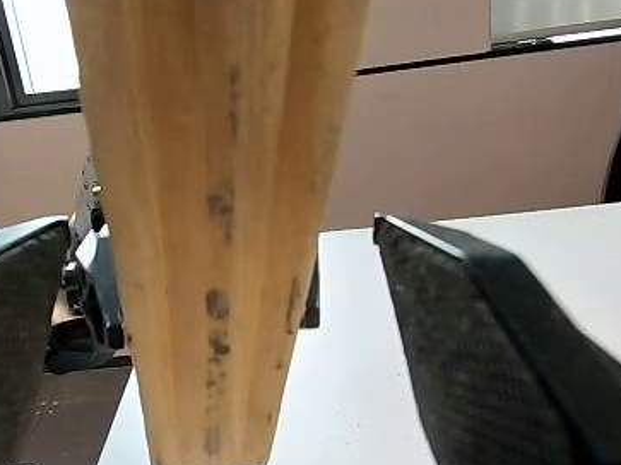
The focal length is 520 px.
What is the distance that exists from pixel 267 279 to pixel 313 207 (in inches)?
0.68

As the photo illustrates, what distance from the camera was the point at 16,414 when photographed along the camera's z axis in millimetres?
76

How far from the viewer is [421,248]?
87mm

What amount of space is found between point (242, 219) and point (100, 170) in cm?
2.5

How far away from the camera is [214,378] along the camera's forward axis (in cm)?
11.4

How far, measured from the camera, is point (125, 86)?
2.92 inches

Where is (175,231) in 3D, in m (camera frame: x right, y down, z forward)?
(-0.024, 0.000, 0.089)

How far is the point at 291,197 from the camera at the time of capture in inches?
3.48

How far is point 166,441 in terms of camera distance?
0.129 metres

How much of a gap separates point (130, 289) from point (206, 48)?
1.98 inches

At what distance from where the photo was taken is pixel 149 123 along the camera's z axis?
0.078 m

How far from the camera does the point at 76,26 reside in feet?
0.230

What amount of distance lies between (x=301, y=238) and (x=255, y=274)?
1.1 centimetres

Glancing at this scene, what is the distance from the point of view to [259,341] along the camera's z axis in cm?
11.0

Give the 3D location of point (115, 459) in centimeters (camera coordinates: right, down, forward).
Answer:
(-16.9, 19.6, 44.4)

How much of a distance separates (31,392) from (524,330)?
0.073 meters

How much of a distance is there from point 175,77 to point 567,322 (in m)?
0.061

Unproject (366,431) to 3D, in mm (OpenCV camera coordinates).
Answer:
(45, 166, 456)
